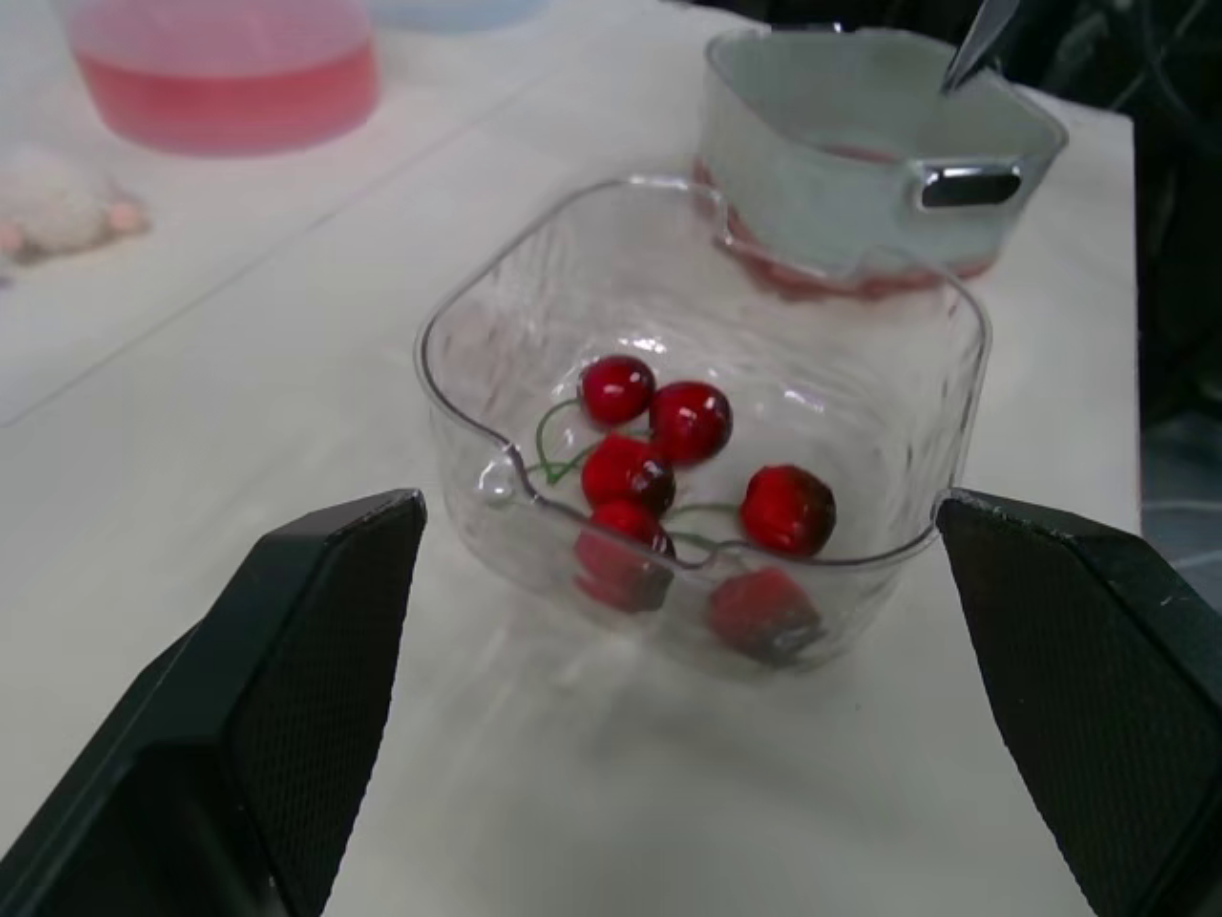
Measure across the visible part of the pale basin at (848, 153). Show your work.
Physical size ≈ 17.4 cm
Edges: (701, 170), (1064, 129)
Apparent size = √((1064 − 701)² + (170 − 129)²) = 365 px
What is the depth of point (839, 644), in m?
0.237
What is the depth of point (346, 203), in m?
0.395
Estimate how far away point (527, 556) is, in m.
0.244
